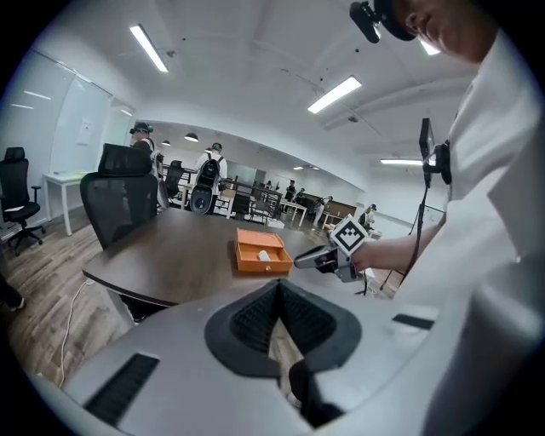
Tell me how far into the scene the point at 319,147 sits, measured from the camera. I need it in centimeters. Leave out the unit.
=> 371.9
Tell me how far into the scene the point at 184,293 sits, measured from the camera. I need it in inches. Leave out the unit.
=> 11.8
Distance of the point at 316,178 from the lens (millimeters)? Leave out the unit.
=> 5213
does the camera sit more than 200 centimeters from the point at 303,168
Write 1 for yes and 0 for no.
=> 1
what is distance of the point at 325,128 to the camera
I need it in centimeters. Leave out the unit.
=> 333.2
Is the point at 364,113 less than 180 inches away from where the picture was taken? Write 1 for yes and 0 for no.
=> 1
